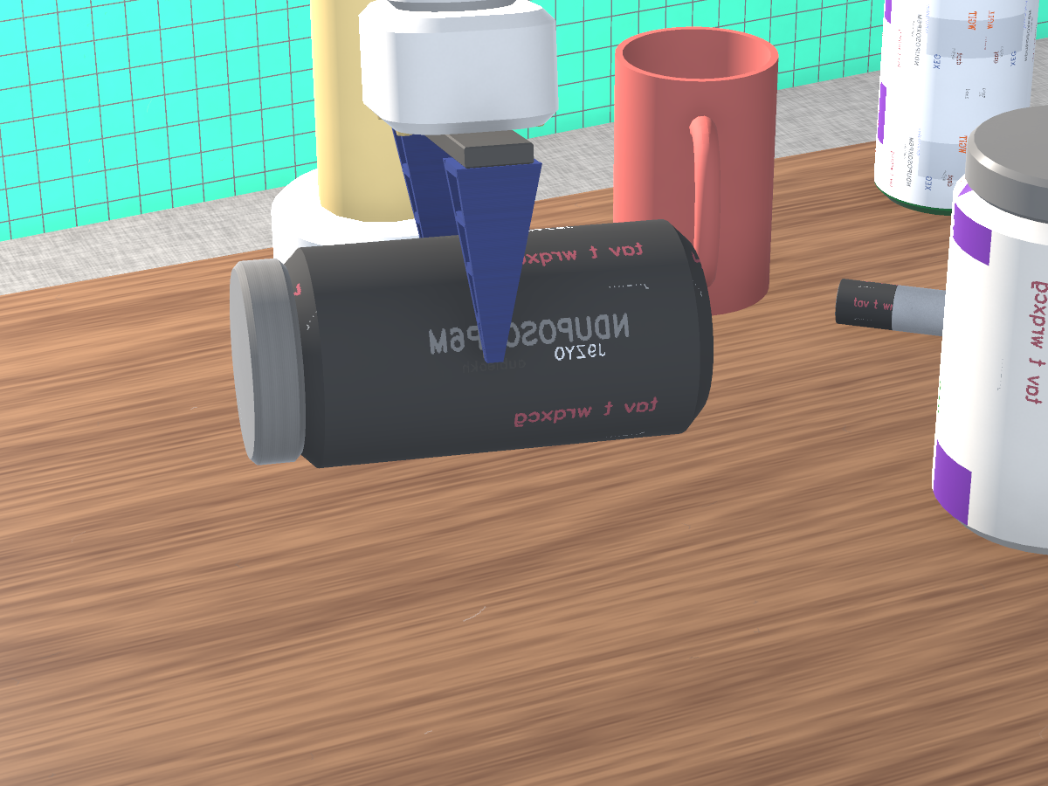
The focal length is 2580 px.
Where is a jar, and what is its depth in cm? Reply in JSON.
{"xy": [423, 370], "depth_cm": 75.3}
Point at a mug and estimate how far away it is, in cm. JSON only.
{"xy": [700, 148], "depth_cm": 98.7}
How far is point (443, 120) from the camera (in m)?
0.736
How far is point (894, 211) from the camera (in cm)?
114.2
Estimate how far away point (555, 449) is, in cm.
94.6
